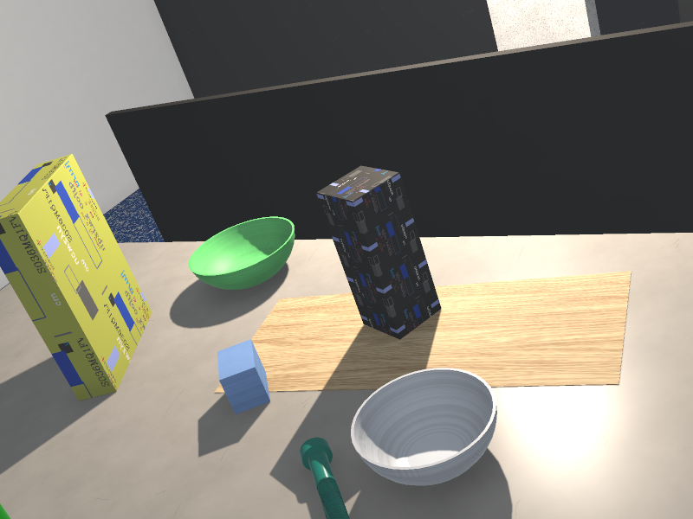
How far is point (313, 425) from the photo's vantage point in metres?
0.884

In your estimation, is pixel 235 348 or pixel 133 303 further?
pixel 133 303

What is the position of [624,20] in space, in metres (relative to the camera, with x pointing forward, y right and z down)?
(3.058, 1.047, -0.901)

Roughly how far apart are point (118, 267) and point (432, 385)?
56.1cm

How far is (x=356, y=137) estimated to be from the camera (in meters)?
1.461

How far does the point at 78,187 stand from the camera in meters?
1.121

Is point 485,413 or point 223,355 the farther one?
point 223,355

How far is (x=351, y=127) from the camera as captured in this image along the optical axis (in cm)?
145.4

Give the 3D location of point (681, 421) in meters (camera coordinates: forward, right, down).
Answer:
(0.724, 0.298, 0.145)

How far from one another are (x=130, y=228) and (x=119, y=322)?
2523mm

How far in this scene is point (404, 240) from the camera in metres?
0.945

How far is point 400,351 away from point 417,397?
0.133m

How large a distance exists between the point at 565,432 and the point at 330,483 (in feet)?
0.736

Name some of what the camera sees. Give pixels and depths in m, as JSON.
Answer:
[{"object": "bowl", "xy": [244, 253], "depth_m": 1.299}, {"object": "block", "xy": [242, 376], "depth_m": 0.926}]

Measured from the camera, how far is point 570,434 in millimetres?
752

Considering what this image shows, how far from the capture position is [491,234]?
1.434 m

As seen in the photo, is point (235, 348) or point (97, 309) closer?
point (235, 348)

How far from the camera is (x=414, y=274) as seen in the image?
96.5 centimetres
